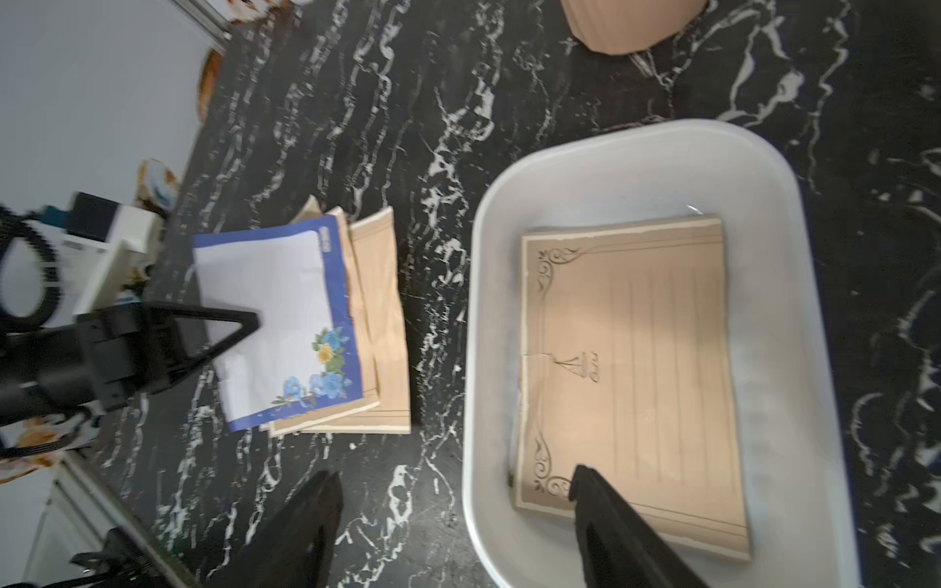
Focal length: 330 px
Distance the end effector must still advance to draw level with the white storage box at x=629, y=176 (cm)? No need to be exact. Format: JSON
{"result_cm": 16}
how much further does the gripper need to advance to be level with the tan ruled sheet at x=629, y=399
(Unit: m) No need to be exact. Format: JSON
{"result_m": 0.10}
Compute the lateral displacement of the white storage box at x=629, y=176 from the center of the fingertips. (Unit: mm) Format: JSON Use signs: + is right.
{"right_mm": 111}
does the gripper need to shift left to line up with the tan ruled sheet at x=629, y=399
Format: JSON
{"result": false}
